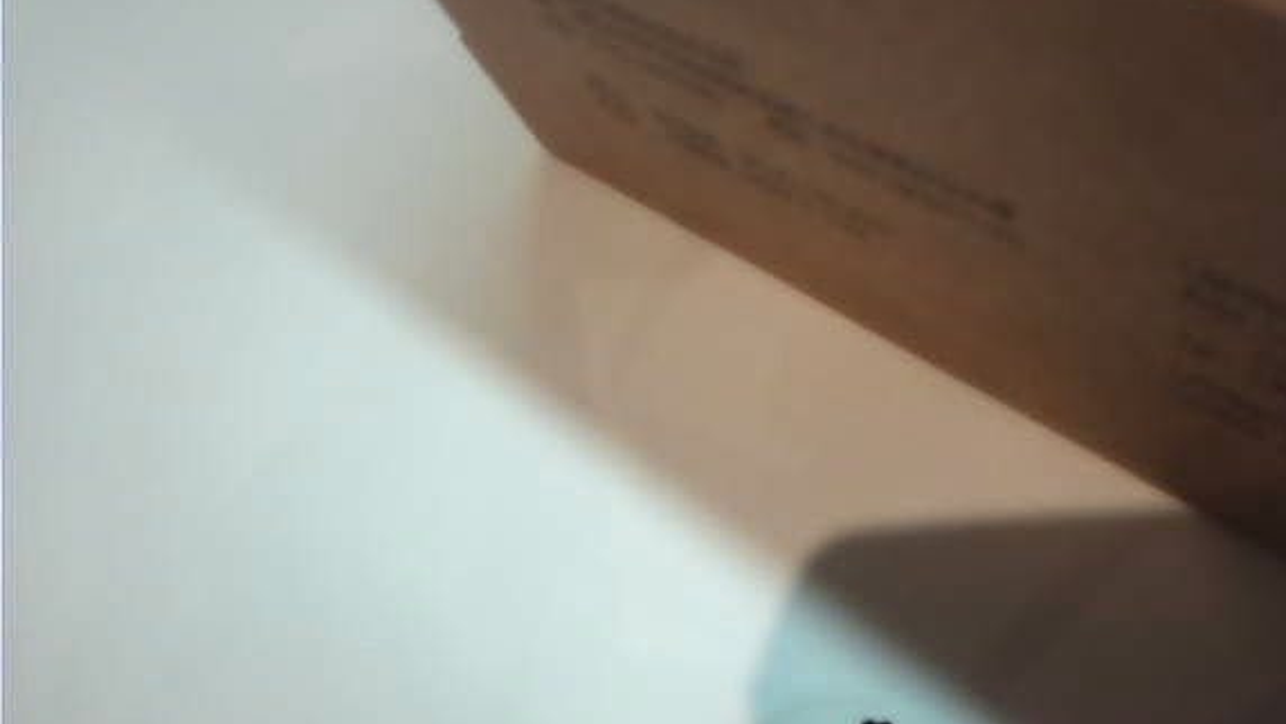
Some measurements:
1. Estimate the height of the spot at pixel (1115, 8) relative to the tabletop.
It's 5.6 cm up.
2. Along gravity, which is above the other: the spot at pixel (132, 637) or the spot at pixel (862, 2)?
The spot at pixel (862, 2) is higher.
